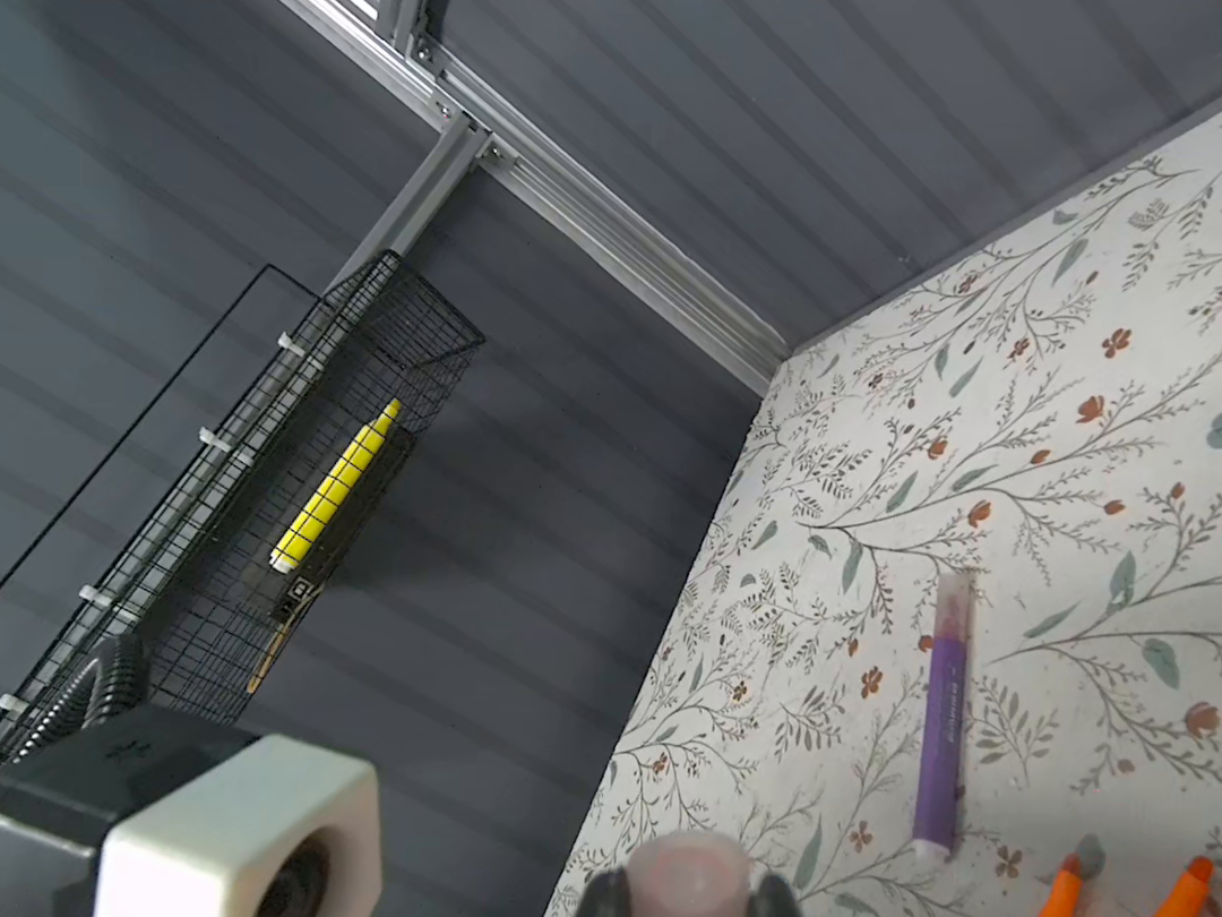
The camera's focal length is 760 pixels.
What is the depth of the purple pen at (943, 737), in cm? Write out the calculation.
True span ≈ 13.1 cm
Endpoints: (933, 850), (960, 570)
Span in the image = sqrt((960 - 933)^2 + (850 - 570)^2) = 281 px
Depth = focal length * true span / span in the image = 760 * 13.1 / 281 = 35.4 cm
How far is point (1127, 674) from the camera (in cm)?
29.8
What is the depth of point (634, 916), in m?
0.079
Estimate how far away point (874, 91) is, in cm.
55.1
